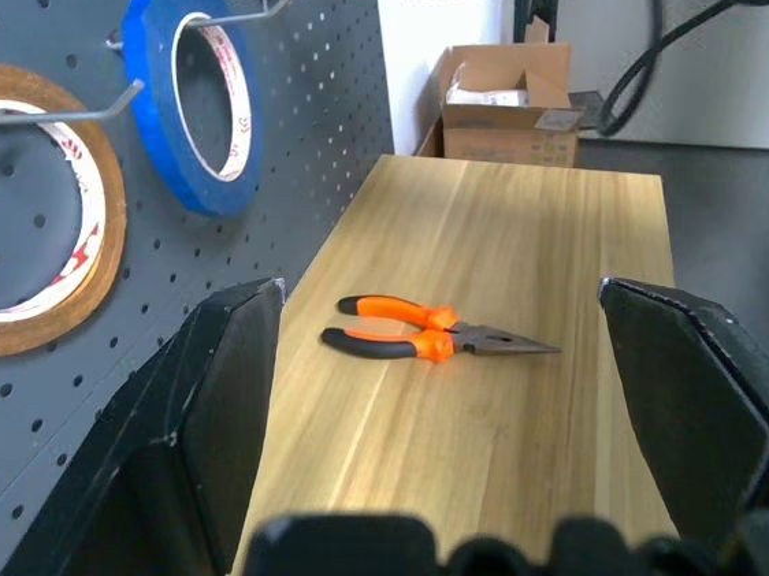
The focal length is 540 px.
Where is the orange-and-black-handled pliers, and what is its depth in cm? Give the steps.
Pixel: (446, 335)
Endpoints: (439, 362), (442, 307)
Size in the image = √((442 − 439)² + (362 − 307)²) = 55 px
Physical size ≈ 3.9 cm
Distance = focal length × physical size / size in the image = 540 × 3.9 / 55 = 38.3 cm
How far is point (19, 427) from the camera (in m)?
0.22
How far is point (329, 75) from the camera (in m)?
0.46
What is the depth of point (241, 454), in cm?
7.7
